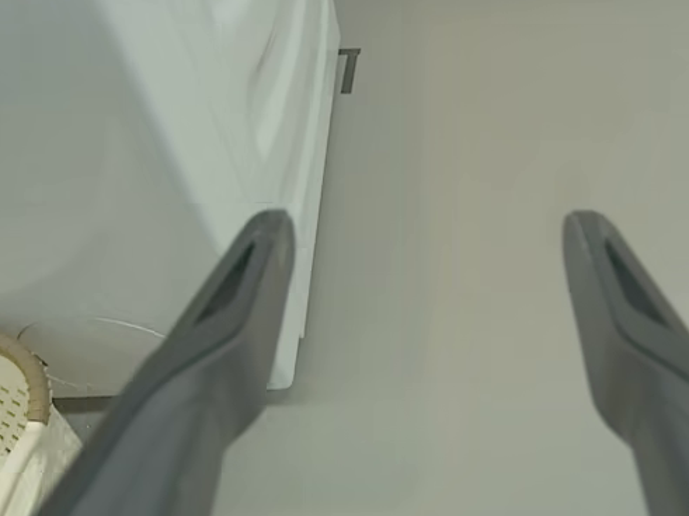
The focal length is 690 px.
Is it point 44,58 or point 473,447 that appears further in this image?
point 473,447

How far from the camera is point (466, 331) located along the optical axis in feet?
1.80

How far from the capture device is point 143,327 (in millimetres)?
442

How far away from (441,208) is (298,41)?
198 mm

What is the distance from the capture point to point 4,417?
48.6 cm

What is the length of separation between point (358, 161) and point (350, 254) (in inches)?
4.71

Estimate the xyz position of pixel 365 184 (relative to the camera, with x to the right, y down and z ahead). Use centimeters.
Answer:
(1.8, -7.5, 66.9)

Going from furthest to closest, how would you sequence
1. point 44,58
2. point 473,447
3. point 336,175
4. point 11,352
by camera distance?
point 336,175, point 473,447, point 11,352, point 44,58

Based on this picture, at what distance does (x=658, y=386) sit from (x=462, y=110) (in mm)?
669

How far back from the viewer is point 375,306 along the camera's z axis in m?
0.58

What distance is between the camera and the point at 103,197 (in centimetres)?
34.7

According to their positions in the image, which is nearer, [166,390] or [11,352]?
[166,390]

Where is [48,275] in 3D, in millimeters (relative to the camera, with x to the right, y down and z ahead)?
(-168, 8, 400)

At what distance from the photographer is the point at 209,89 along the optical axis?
36.9cm

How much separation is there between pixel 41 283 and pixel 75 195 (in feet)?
0.28

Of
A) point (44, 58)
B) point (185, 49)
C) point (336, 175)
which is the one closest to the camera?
point (44, 58)

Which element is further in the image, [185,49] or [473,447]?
[473,447]

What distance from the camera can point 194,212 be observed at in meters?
0.36

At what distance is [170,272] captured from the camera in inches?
15.58

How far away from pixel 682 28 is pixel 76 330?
0.70 meters

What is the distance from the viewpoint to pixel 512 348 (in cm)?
53.6

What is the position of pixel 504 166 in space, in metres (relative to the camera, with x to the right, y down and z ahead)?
(0.154, -0.092, 0.658)

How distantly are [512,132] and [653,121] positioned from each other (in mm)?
142
